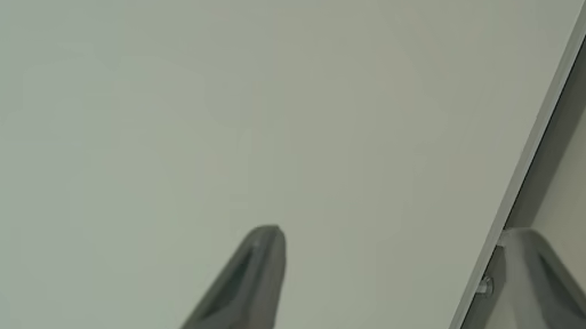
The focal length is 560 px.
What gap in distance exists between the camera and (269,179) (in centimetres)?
76.8

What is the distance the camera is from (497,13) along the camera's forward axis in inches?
27.02

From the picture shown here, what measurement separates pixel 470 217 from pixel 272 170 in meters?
0.313

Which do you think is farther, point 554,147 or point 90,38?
point 554,147

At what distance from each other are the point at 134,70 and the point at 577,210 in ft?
1.984

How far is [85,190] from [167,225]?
0.110m

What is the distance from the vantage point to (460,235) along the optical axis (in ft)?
2.769

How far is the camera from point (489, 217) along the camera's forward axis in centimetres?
83.4

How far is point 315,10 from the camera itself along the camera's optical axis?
671 mm

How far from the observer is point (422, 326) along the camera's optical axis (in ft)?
3.045

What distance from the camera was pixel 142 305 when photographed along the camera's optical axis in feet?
2.748

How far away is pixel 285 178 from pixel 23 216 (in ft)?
1.067

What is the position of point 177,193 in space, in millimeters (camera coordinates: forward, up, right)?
(758, -39, -147)

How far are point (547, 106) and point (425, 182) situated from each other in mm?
201

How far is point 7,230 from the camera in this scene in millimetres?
750

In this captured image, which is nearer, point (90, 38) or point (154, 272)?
point (90, 38)

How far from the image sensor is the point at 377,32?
0.688 meters

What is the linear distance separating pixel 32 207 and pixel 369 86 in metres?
0.444

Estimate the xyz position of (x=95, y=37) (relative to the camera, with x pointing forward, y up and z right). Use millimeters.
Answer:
(646, 136, -209)

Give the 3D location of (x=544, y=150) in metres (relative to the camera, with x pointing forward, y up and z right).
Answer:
(0.840, 0.024, 0.395)
